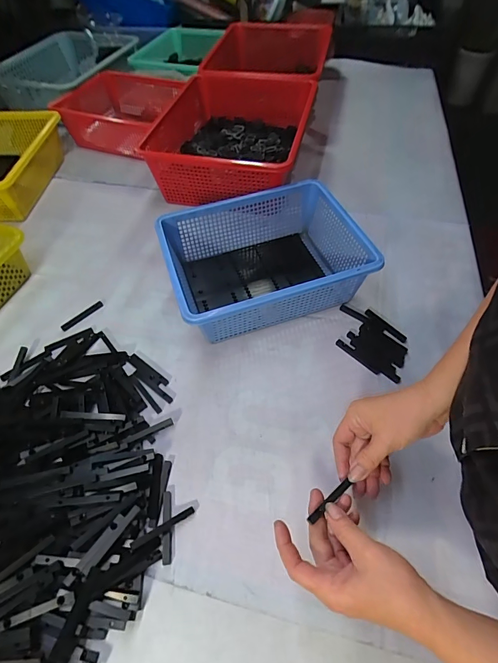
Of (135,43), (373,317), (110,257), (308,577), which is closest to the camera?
(308,577)

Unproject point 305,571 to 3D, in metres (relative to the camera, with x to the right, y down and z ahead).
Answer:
(0.051, 0.213, 0.328)

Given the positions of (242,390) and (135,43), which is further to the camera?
(135,43)

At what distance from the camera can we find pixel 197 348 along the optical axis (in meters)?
0.576

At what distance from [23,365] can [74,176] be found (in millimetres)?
537

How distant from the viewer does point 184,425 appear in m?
0.506

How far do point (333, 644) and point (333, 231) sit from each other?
1.914ft

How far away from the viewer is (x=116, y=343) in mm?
596

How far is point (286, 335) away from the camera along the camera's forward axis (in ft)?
1.936

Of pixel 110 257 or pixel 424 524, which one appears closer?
pixel 424 524

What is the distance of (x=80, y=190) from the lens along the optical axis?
869 mm

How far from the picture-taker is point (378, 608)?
0.290 meters

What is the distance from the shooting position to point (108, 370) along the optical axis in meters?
0.547

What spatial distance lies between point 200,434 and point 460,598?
338 mm

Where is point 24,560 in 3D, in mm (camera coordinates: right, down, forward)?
(-232, 236, 380)

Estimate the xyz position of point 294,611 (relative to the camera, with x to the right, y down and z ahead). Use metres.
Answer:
(0.047, 0.290, 0.382)

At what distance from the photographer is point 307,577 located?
32.4 centimetres

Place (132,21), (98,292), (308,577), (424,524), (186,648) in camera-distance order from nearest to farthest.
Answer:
(308,577) → (186,648) → (424,524) → (98,292) → (132,21)

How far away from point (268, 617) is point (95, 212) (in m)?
0.801

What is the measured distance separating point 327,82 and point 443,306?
43.38 inches

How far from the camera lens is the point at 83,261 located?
71.2cm

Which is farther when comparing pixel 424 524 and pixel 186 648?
pixel 424 524

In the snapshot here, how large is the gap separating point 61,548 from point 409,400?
0.391 m
